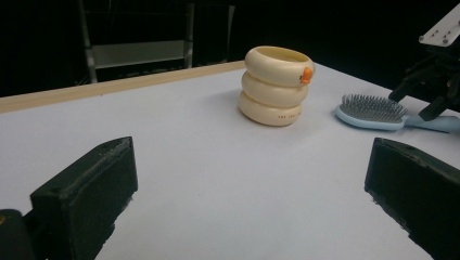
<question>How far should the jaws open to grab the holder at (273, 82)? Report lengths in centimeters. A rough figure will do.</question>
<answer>10 cm</answer>
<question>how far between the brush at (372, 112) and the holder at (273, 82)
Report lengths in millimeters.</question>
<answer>212 mm</answer>
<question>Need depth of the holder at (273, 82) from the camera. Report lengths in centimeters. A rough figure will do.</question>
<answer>32 cm</answer>
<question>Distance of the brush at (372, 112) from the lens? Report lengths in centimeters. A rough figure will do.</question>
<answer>41 cm</answer>
